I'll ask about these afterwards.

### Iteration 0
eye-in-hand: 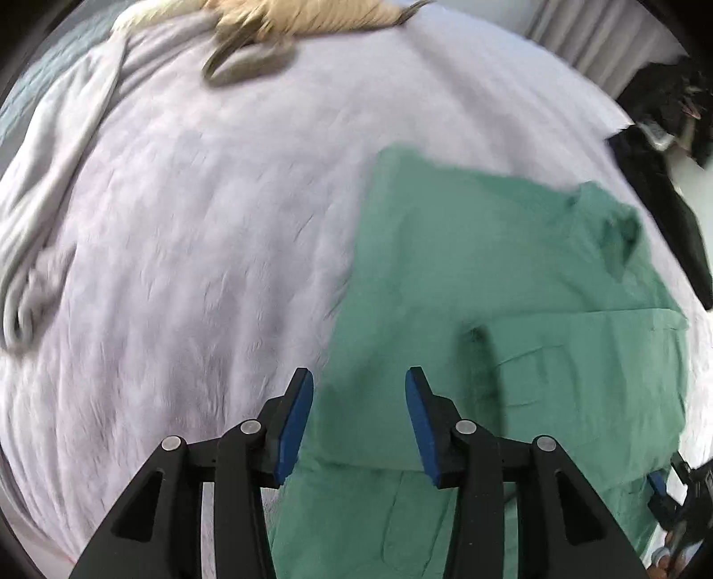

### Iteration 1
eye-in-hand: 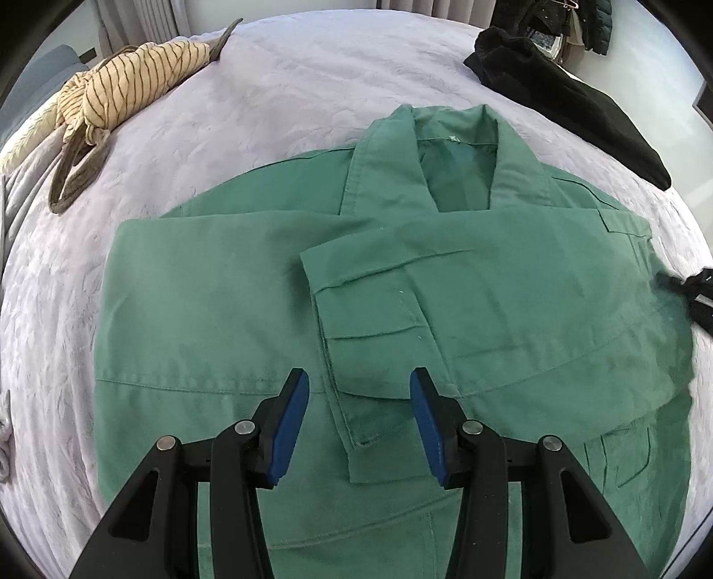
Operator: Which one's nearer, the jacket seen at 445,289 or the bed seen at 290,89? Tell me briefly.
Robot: The jacket, it seems.
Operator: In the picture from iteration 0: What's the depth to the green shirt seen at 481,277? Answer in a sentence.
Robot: The depth is 169 mm.
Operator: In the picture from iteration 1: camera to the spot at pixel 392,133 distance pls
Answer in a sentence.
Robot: It's roughly 173 mm from the lens.
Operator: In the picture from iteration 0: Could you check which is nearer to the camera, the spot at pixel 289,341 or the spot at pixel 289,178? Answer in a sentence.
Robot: The closer one is the spot at pixel 289,341.
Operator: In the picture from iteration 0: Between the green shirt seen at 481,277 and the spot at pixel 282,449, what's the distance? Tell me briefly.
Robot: Straight line: 158 mm.
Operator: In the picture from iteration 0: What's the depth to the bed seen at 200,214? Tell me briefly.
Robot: Estimated at 205 mm.
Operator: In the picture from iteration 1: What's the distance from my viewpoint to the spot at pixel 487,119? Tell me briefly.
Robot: Maybe 180 mm.
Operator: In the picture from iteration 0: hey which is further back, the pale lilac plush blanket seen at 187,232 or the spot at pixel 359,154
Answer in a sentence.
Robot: The more distant is the spot at pixel 359,154.
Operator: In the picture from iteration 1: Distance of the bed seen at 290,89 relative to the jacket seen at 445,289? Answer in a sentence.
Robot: They're about 281 mm apart.
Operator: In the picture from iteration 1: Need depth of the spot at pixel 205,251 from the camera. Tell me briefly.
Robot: 144 mm from the camera.
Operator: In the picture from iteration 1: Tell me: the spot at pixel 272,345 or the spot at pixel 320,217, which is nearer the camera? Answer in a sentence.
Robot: The spot at pixel 272,345 is the nearer one.
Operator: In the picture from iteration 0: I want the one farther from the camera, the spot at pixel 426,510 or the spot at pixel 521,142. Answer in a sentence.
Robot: The spot at pixel 521,142 is farther.
